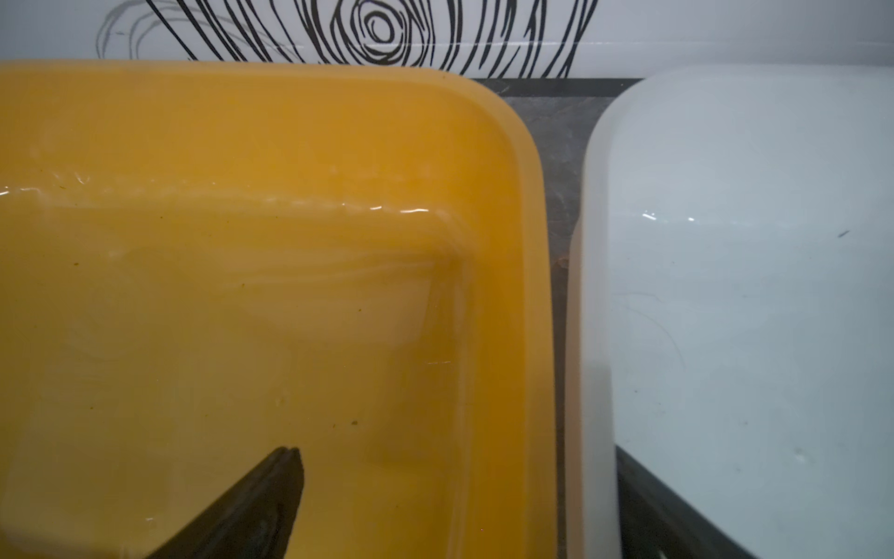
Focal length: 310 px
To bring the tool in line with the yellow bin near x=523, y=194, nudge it right.
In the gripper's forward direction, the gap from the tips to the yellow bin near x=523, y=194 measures 4.2 centimeters.
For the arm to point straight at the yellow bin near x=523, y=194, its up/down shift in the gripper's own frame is 6.6 centimeters up.
